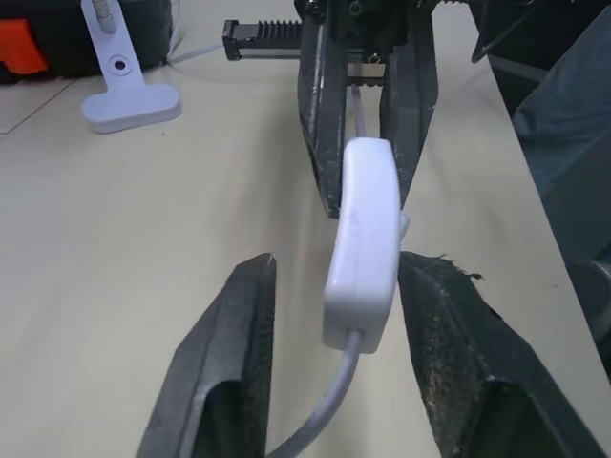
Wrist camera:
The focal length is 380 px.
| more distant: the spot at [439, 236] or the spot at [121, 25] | The spot at [121, 25]. |
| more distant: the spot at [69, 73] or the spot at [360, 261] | The spot at [69, 73]. |
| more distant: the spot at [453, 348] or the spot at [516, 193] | The spot at [516, 193]. |
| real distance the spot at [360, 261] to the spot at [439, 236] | 16 cm. |
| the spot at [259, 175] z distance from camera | 26 cm. |
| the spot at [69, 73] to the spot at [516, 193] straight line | 40 cm. |
